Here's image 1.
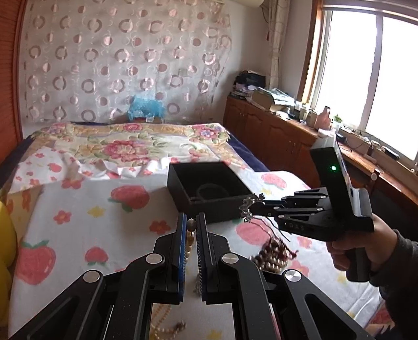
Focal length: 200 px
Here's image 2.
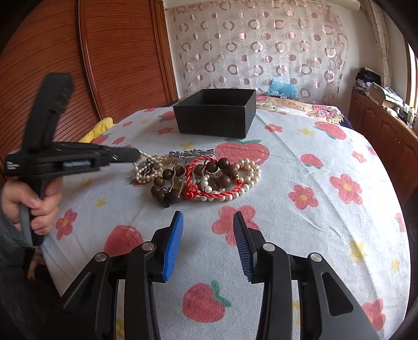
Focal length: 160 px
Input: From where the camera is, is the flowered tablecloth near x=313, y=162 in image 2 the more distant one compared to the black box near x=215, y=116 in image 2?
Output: No.
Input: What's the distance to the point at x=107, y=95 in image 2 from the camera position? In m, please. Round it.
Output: 0.8 meters.
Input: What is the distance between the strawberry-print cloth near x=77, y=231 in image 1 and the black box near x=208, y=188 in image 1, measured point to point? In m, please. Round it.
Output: 0.3 meters.
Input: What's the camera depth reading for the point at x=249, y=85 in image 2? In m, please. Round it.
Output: 1.8 meters.
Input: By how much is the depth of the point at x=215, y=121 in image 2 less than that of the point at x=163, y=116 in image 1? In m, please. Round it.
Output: 1.9 meters.
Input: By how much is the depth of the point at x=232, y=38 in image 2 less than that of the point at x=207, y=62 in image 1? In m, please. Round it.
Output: 0.6 meters.
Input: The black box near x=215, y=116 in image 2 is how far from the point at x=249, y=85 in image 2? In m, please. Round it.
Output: 2.0 meters.
